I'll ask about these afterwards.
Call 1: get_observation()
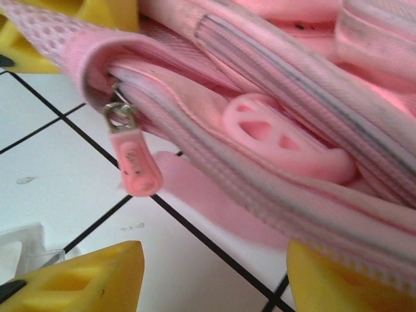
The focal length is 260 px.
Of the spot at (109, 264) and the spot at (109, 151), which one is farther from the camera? The spot at (109, 151)
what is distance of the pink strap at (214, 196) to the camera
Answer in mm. 160 millimetres
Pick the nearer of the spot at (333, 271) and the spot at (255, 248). The spot at (333, 271)
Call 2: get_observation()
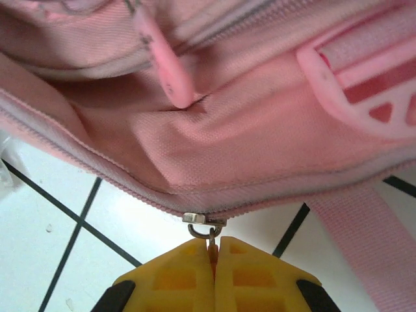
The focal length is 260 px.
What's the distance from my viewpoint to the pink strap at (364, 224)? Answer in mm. 104 millimetres
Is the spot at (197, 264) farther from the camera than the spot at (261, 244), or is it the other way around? The spot at (261, 244)
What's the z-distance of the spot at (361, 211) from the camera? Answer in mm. 105 millimetres
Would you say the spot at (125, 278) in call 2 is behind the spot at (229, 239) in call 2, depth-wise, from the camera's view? No
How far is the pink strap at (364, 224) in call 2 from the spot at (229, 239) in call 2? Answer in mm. 59 millimetres
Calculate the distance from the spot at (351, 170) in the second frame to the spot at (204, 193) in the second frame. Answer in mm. 49 millimetres
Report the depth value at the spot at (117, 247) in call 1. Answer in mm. 84 millimetres
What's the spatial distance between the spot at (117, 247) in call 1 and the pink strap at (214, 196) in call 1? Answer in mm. 83 millimetres
